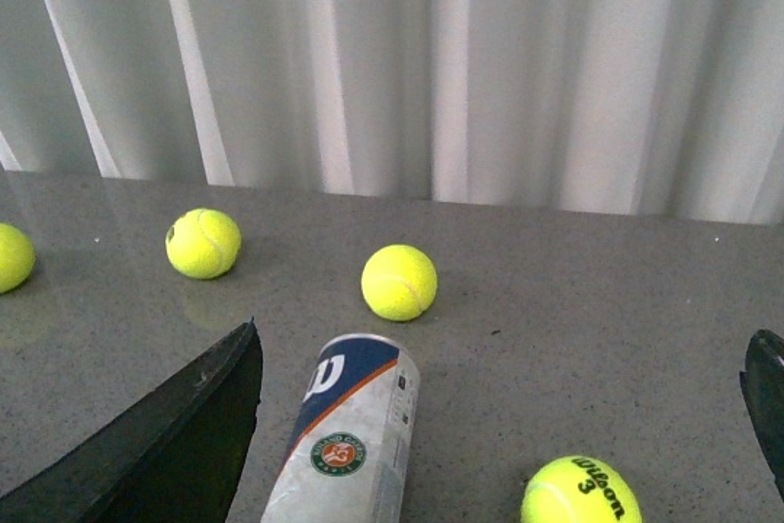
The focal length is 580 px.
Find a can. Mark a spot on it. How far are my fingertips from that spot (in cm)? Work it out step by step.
Where the fingertips would meet: at (491, 343), depth ≈ 10.0 cm
Can: at (334, 503), depth ≈ 29.4 cm
Forward = object depth - fingertip depth = 29.4 - 10.0 = 19.4 cm
Right of the fingertips ≈ -6.5 cm
Down from the fingertips ≈ 12.6 cm
Distance = sqrt(forward^2 + right^2 + down^2) = sqrt(19.4^2 + (-6.5)^2 + 12.6^2) = 24.0 cm
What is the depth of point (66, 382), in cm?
45.3
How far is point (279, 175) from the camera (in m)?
0.76
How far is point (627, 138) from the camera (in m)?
0.66
